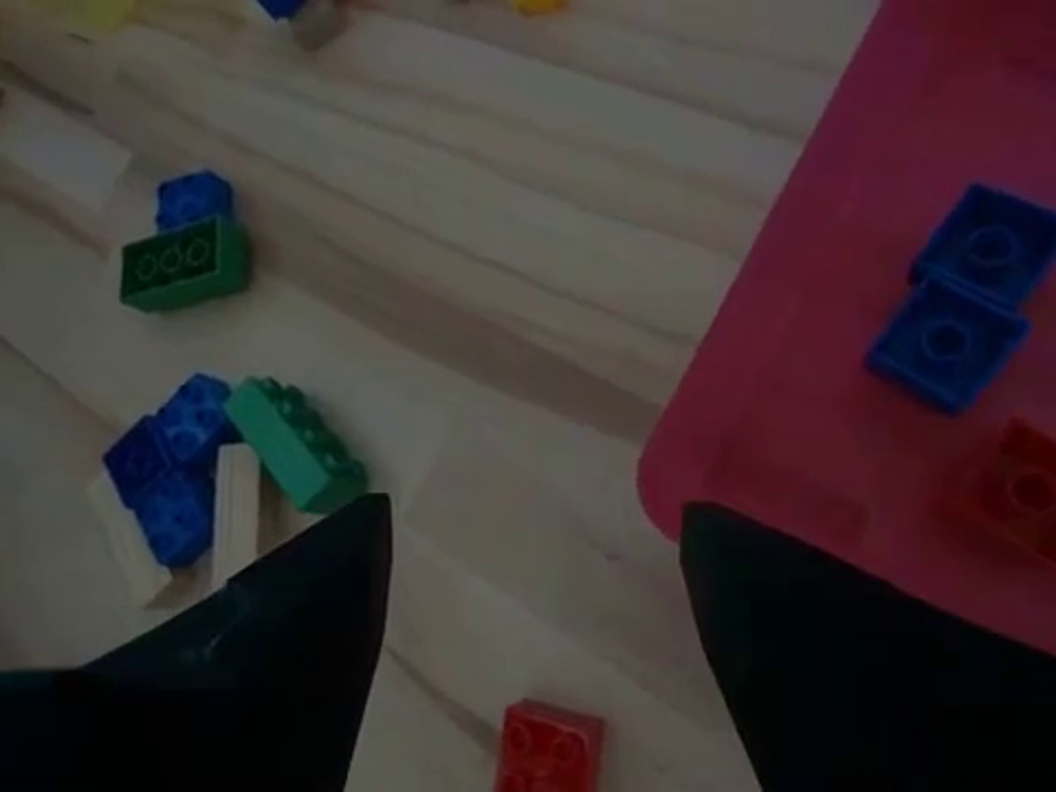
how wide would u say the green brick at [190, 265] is Just about 3.8 centimetres.
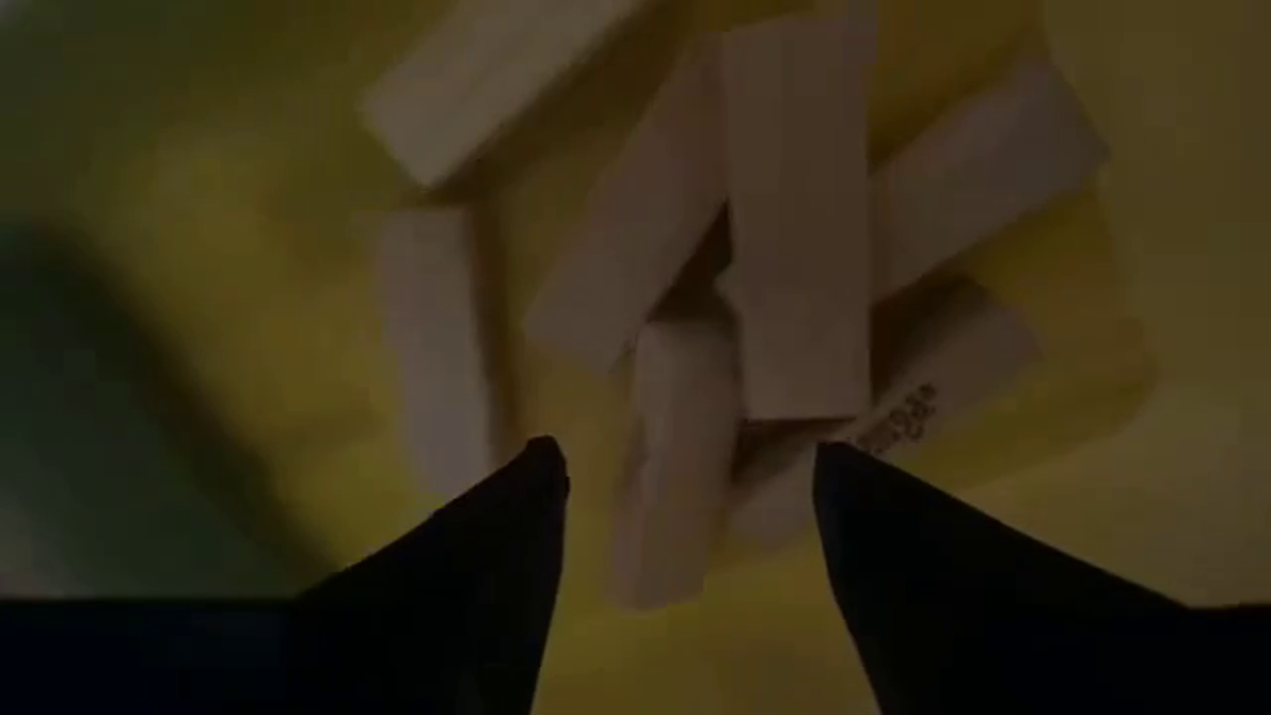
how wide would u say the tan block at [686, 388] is Just about 2.3 centimetres.
